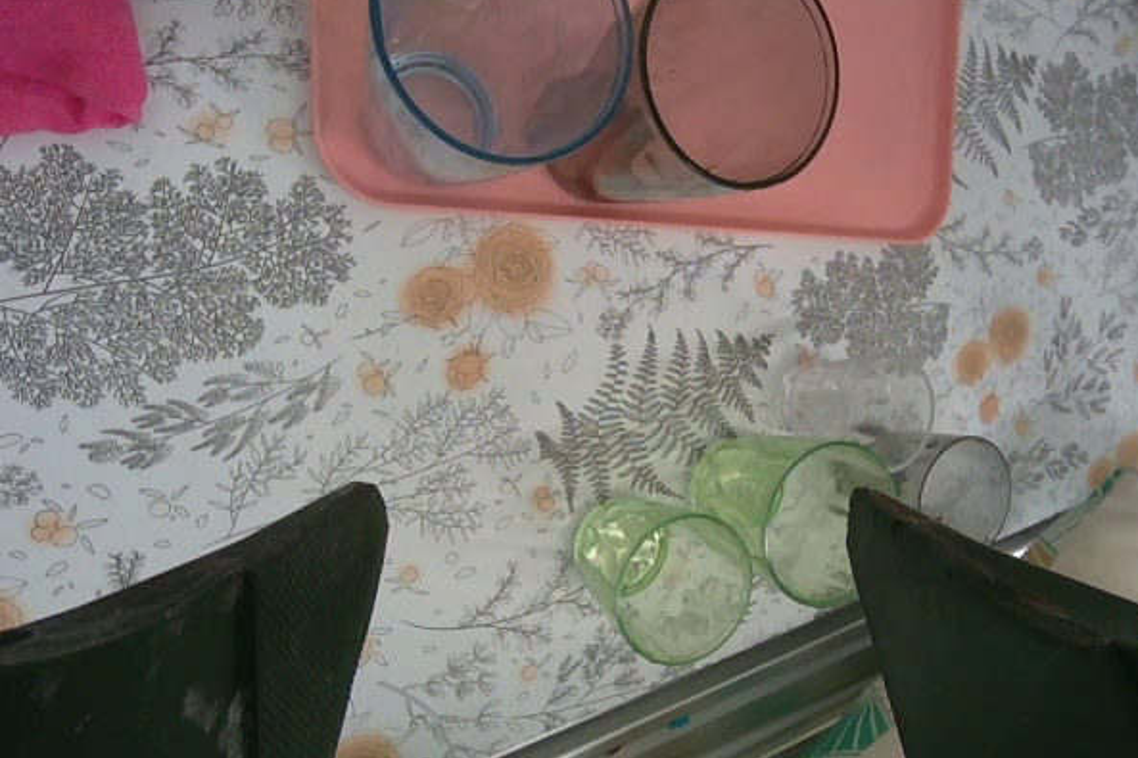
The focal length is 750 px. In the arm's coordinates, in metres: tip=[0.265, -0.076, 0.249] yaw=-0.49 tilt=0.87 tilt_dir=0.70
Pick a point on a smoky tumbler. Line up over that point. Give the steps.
Smoky tumbler: at (737, 68)
Where the gripper would land: (421, 409)
Offset right in the picture ≈ 0.113 m
Offset up in the picture ≈ 0.143 m
Picture right, in the arm's axes = (cos(yaw), sin(yaw)) = (cos(-0.49), sin(-0.49)) = (0.882, -0.471)
Picture up, in the arm's axes = (-sin(yaw), cos(yaw)) = (0.471, 0.882)
Move = offset right × picture right + offset up × picture up = 0.113 × (0.882, -0.471) + 0.143 × (0.471, 0.882) = (0.167, 0.073) m
New position = tip + move = (0.265, -0.076) + (0.167, 0.073) = (0.432, -0.003) m
Distance to move = √(0.167² + 0.073²) = 0.182 m
Already lined up (within 0.02 m)? 0.182 ≥ 0.02, so no
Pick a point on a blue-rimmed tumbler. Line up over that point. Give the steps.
Blue-rimmed tumbler: at (490, 50)
Where the gripper would land: (421, 409)
Offset right in the picture ≈ 0.027 m
Offset up in the picture ≈ 0.160 m
Picture right, in the arm's axes = (cos(yaw), sin(yaw)) = (cos(-0.49), sin(-0.49)) = (0.882, -0.471)
Picture up, in the arm's axes = (-sin(yaw), cos(yaw)) = (0.471, 0.882)
Move = offset right × picture right + offset up × picture up = 0.027 × (0.882, -0.471) + 0.160 × (0.471, 0.882) = (0.099, 0.128) m
New position = tip + move = (0.265, -0.076) + (0.099, 0.128) = (0.364, 0.052) m
Distance to move = √(0.099² + 0.128²) = 0.162 m
Already lined up (within 0.02 m)? 0.162 ≥ 0.02, so no
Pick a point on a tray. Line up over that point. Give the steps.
Tray: at (904, 156)
Where the gripper would land: (421, 409)
Offset right in the picture ≈ 0.303 m
Offset up in the picture ≈ 0.149 m
Picture right, in the arm's axes = (cos(yaw), sin(yaw)) = (cos(-0.49), sin(-0.49)) = (0.882, -0.471)
Picture up, in the arm's axes = (-sin(yaw), cos(yaw)) = (0.471, 0.882)
Move = offset right × picture right + offset up × picture up = 0.303 × (0.882, -0.471) + 0.149 × (0.471, 0.882) = (0.337, -0.011) m
New position = tip + move = (0.265, -0.076) + (0.337, -0.011) = (0.602, -0.087) m
Distance to move = √(0.337² + (-0.011)²) = 0.337 m
Already lined up (within 0.02 m)? 0.337 ≥ 0.02, so no
